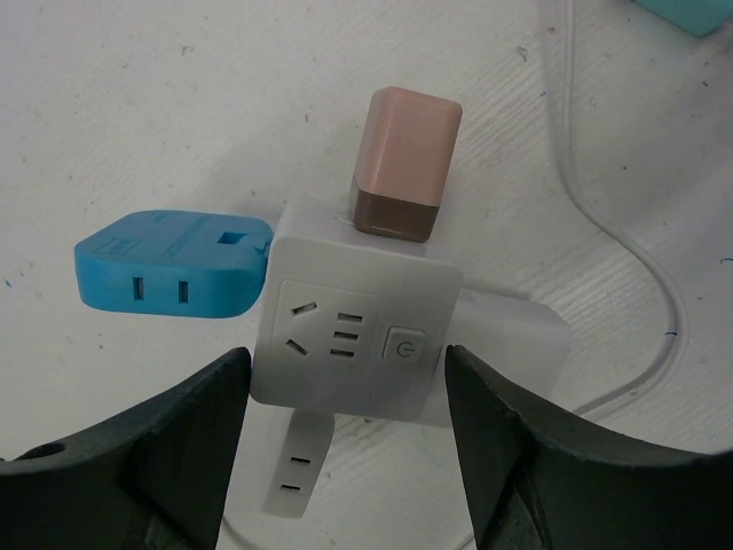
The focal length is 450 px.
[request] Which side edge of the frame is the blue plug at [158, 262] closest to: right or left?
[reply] left
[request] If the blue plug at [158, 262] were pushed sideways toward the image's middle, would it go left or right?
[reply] right
